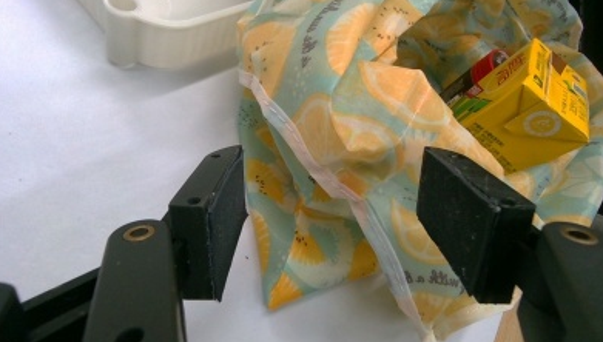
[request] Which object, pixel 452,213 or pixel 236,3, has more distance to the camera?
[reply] Pixel 236,3.
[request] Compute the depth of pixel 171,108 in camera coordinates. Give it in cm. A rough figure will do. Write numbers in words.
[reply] Nineteen centimetres.
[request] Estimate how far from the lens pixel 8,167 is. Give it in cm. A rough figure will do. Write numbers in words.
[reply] Fourteen centimetres.
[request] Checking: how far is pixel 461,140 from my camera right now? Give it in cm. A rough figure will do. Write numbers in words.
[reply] Ten centimetres.
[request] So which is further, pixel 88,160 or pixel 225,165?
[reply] Pixel 88,160.
